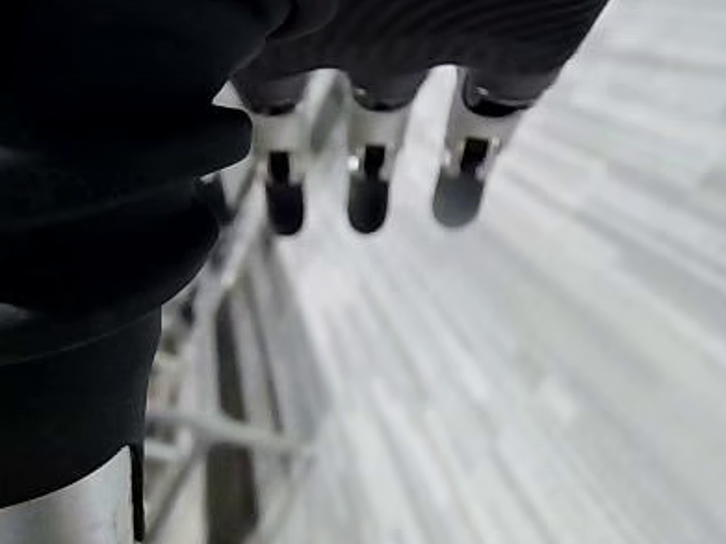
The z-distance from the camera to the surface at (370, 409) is 1.221m.
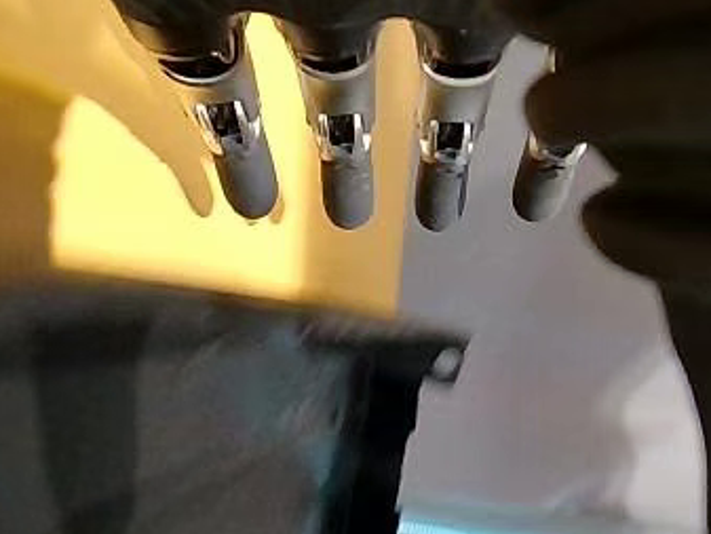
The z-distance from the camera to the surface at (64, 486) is 0.135m.
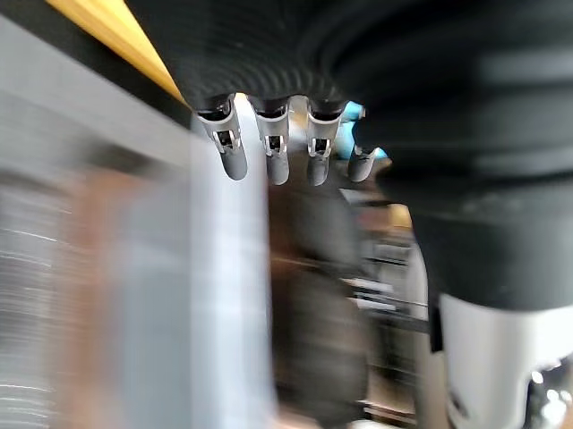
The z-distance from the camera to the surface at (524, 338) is 0.055m.
